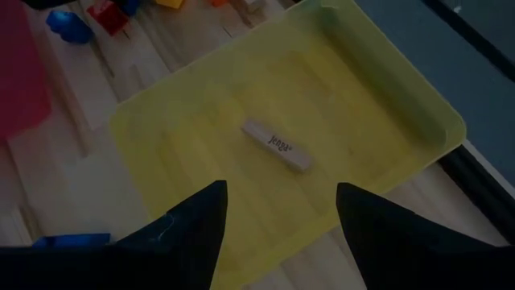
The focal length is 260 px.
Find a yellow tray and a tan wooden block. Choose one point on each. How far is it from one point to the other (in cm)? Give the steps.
Yellow tray: at (386, 89), depth ~ 26.7 cm
Tan wooden block: at (277, 145), depth ~ 25.3 cm
Difference in the image plane ~ 12.7 cm
Depth difference = 26.7 - 25.3 = 1.4 cm
Total distance = sqrt(difference in the image plane**2 + depth difference**2) = sqrt(12.7**2 + 1.4**2) = 12.8 cm
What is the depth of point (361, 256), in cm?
8.7
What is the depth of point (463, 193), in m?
0.254
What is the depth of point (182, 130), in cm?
29.6
